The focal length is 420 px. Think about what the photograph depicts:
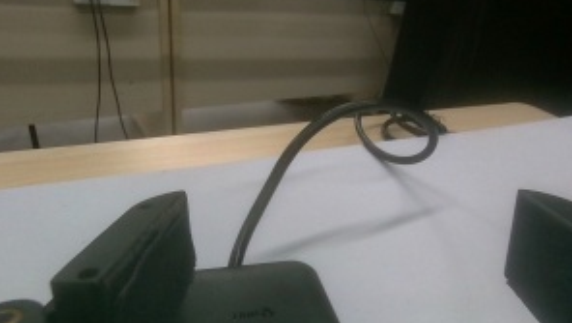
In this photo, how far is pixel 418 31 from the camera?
5.044ft

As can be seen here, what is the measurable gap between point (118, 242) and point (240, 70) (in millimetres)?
1500

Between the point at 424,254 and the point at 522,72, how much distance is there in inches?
45.32

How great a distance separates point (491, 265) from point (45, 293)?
10.56 inches

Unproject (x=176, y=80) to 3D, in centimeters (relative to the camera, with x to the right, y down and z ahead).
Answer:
(-35.8, -26.6, 142.6)

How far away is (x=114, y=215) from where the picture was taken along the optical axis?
28.0cm

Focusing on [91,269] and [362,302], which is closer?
[91,269]

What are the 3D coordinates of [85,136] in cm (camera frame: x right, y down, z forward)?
(-62.3, -7.7, 135.2)

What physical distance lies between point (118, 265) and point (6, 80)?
1.362 metres

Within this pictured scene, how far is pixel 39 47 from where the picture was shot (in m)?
1.188

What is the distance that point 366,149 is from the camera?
401 mm

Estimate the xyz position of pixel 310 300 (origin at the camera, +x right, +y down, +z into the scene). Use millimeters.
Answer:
(9, 52, 154)

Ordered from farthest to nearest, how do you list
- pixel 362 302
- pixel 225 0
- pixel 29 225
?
pixel 225 0, pixel 29 225, pixel 362 302

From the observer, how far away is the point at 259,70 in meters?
1.560

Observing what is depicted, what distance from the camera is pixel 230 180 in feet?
1.080

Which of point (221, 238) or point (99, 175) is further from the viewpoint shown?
point (99, 175)

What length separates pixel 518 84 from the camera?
121.3 centimetres

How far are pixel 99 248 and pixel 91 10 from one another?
1316 millimetres

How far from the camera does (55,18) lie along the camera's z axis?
1.176 metres

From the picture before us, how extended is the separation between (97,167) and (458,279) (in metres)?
0.300

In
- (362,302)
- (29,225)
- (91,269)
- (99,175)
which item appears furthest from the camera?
(99,175)

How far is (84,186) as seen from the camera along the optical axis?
0.303 meters

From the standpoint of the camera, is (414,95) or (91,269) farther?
(414,95)
